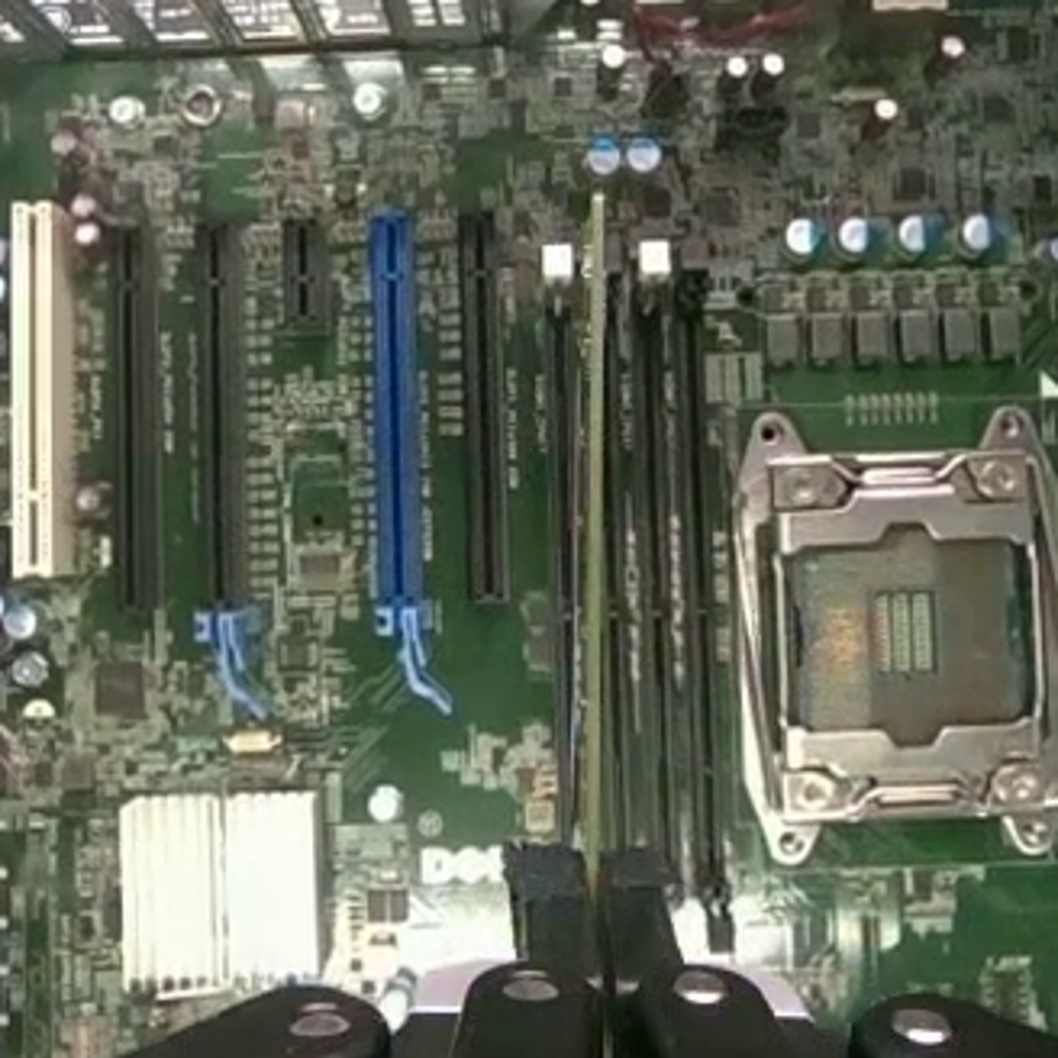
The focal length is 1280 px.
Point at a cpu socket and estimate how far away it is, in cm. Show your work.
Pixel: (911, 685)
Edges: (906, 454), (920, 818)
Apparent span = √((920 - 906)² + (818 - 454)²) = 364 px
Actual span ≈ 8.3 cm
Distance from the camera = focal length · actual span / apparent span = 1280 · 8.3 / 364 = 29.2 cm
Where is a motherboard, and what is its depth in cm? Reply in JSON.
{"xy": [727, 459], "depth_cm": 29.8}
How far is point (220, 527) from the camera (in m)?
0.294
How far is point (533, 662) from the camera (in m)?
0.296
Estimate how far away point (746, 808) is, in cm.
29.3
